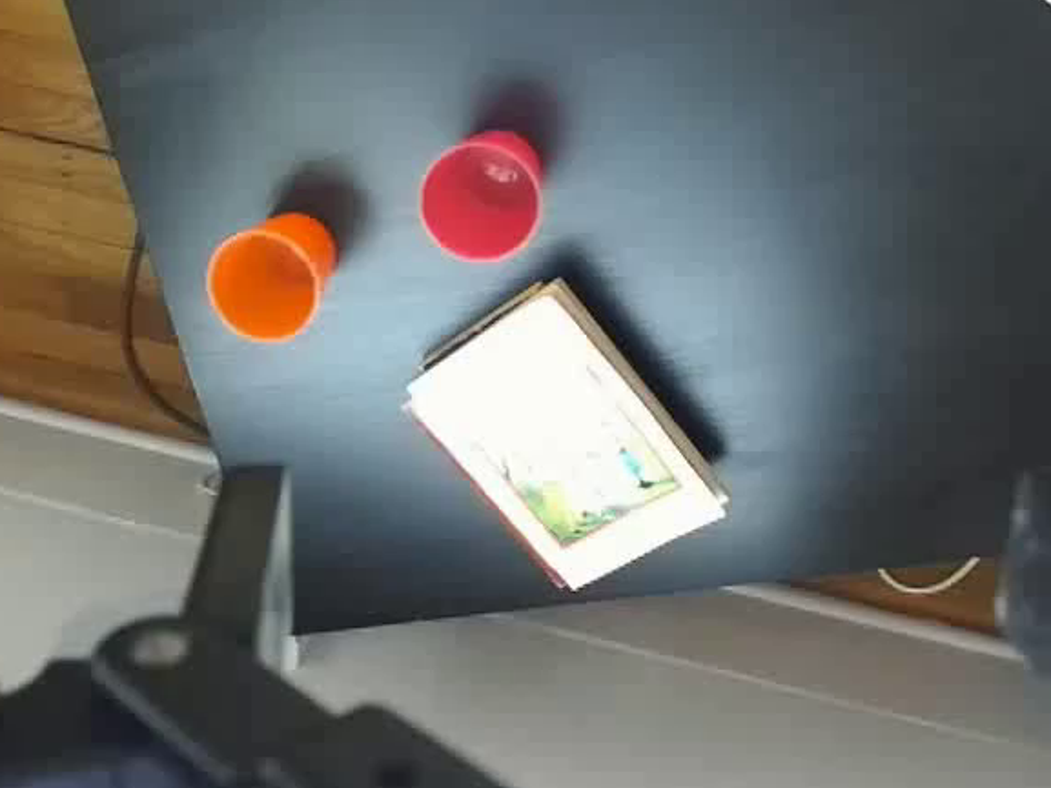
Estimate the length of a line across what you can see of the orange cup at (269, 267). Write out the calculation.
True span ≈ 8.2 cm
Endpoints: (250, 228), (301, 331)
Span in pixels = sqrt((301 - 250)^2 + (331 - 228)^2) = 115 px
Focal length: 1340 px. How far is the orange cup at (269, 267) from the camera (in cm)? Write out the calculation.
Distance = focal length * true span / span in pixels = 1340 * 8.2 / 115 = 95.5 cm
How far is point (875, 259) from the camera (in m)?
0.868
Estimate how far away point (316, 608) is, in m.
1.075
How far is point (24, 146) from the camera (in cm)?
160.6
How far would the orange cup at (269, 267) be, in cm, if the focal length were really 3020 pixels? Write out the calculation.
Distance = focal length * true span / span in pixels = 3020 * 8.2 / 115 = 215.3 cm
